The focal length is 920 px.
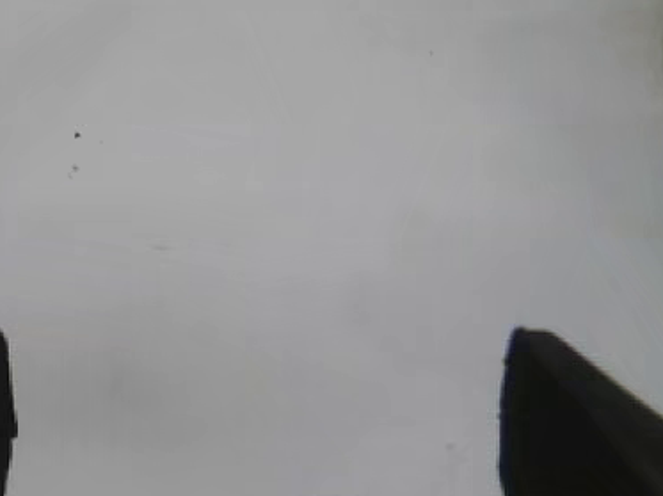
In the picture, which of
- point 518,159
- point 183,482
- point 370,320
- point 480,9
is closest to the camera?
point 183,482

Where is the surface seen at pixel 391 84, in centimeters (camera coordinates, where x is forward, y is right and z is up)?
(44.6, 2.9, 8.0)

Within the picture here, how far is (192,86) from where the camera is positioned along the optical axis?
436mm

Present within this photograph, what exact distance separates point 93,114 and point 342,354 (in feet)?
0.541

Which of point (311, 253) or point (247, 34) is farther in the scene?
point (247, 34)

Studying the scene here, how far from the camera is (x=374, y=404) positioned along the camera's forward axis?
36.1 cm

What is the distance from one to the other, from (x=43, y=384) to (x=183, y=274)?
0.071m

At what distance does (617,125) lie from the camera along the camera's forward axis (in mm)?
443

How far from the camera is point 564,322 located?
1.267 feet

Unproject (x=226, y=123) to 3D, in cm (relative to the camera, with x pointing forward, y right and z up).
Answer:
(42.6, -4.9, 5.8)

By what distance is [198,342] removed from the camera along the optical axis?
368mm

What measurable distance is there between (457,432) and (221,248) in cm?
12.1

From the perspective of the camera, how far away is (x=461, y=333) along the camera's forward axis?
1.247 feet

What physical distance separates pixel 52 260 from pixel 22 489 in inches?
3.76

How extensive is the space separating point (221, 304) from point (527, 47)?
20.8 cm

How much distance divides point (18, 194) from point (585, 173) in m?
0.255

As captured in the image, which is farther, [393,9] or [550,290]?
[393,9]

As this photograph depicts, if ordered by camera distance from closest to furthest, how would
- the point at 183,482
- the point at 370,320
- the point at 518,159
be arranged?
the point at 183,482 < the point at 370,320 < the point at 518,159

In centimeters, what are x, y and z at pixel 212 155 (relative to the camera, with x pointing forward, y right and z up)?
(41.6, -5.4, 4.2)

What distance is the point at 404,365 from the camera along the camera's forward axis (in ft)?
1.216

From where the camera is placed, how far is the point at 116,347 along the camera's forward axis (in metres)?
0.364

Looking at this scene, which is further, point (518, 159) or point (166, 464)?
point (518, 159)

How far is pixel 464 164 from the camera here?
0.424 metres
